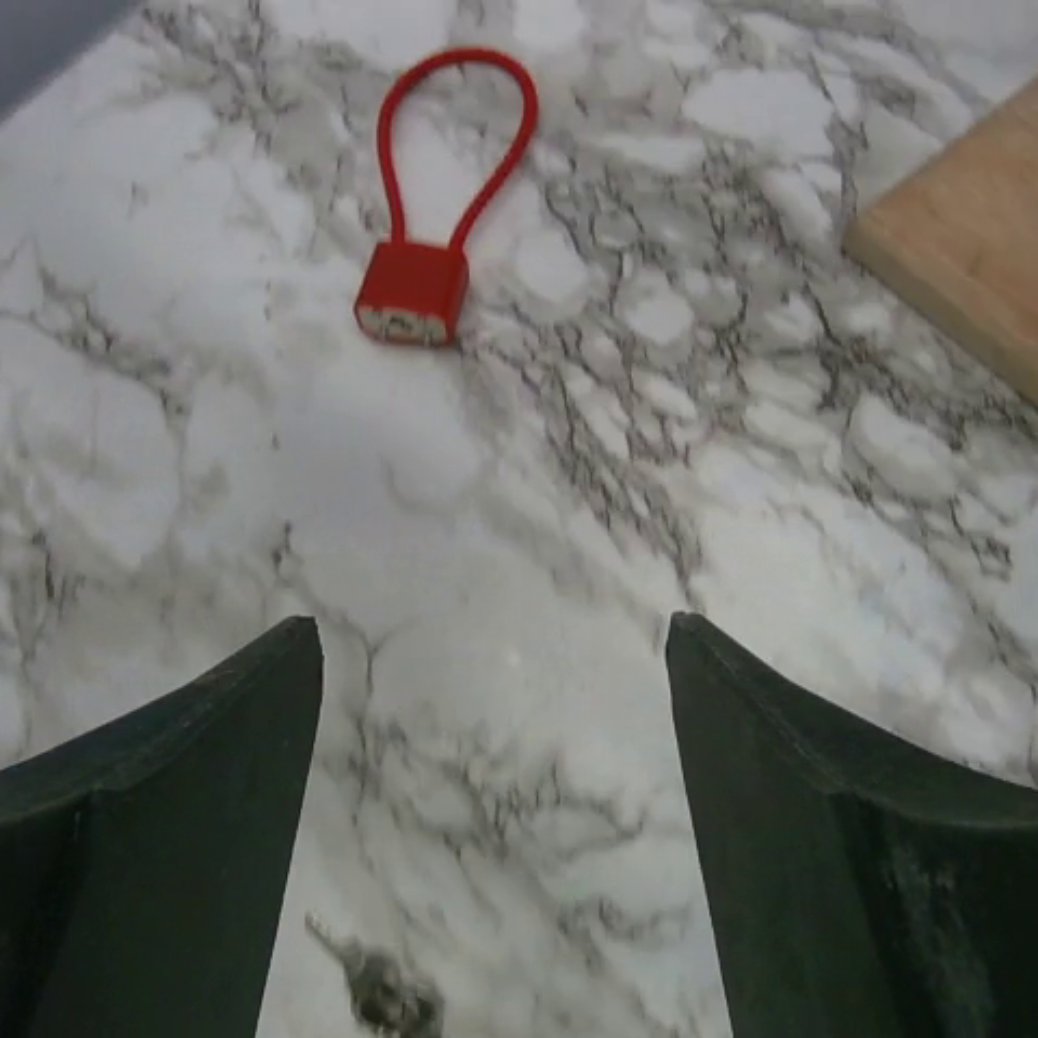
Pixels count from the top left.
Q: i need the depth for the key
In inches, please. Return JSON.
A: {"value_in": 9.0}
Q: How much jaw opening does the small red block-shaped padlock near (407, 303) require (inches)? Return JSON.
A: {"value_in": 1.3}
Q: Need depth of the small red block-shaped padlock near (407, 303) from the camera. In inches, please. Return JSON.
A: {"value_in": 11.2}
